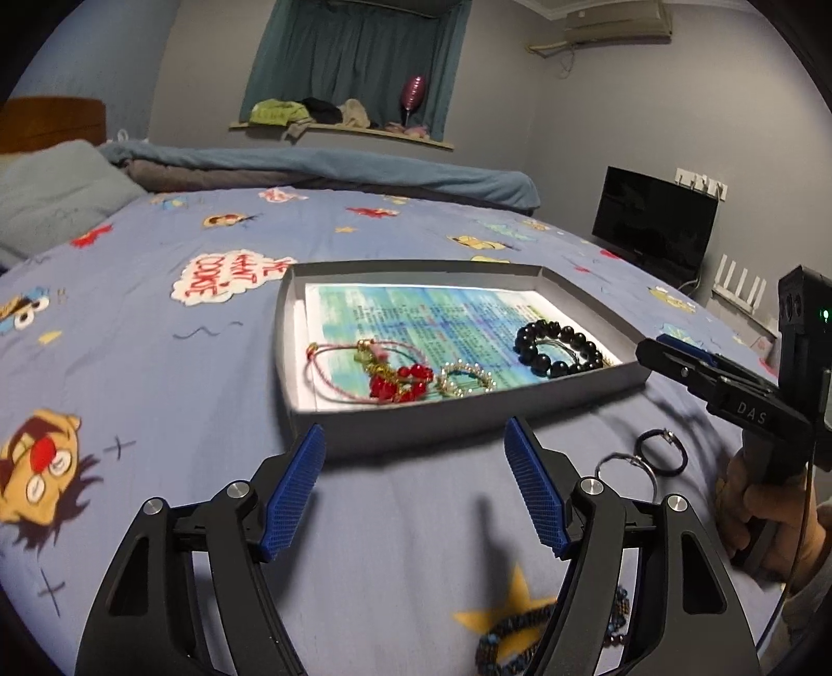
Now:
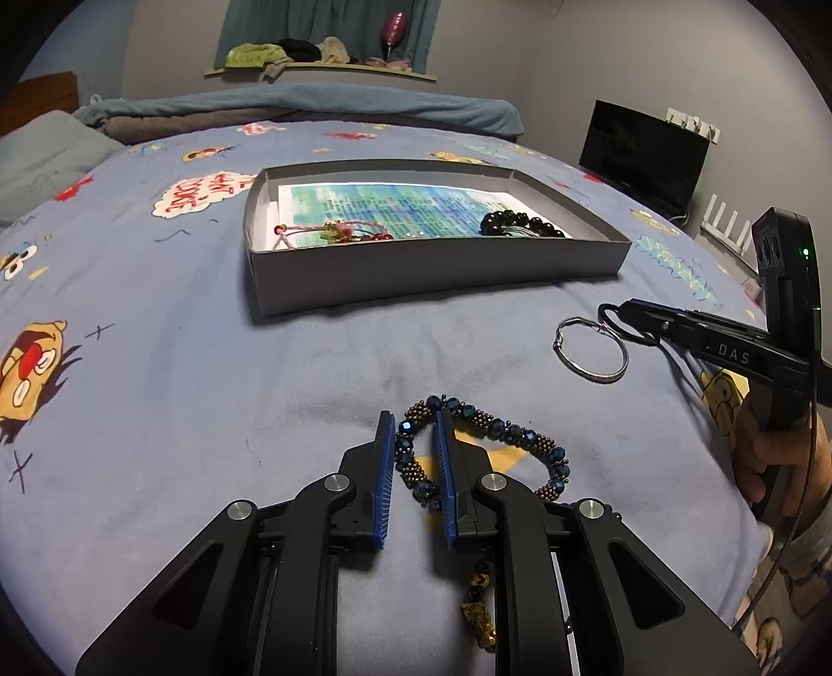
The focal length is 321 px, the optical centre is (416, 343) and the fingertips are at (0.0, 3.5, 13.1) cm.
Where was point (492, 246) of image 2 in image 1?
[533, 391]
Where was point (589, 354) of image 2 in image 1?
[627, 483]
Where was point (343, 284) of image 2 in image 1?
[388, 439]
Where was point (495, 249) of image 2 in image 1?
[536, 392]
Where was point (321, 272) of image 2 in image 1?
[366, 431]
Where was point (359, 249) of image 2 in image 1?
[404, 412]
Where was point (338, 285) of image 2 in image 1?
[382, 440]
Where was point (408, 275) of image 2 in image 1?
[453, 426]
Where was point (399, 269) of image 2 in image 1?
[444, 423]
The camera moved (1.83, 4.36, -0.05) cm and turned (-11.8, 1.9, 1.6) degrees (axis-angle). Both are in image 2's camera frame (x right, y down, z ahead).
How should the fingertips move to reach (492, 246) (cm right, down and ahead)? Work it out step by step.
Match in image 1: (533, 391)
Lens distortion: too large to triangulate
Estimated depth ≈ 17.1 cm
Right of the camera ≈ 4.2 cm
Down from the camera ≈ -5.5 cm
From the fingertips = (right, down, depth) - fingertips = (4.2, -5.5, 17.1) - (0.0, 3.5, 13.1) = (4.2, -9.0, 4.0) cm
Between the fingers? no
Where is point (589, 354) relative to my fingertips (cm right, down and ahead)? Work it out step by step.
Match in image 1: (627, 483)
Lens distortion: too large to triangulate
Estimated depth ≈ 15.4 cm
Right of the camera ≈ 9.3 cm
Down from the camera ≈ 0.6 cm
From the fingertips = (right, down, depth) - fingertips = (9.3, 0.6, 15.4) - (0.0, 3.5, 13.1) = (9.3, -2.9, 2.3) cm
Between the fingers? no
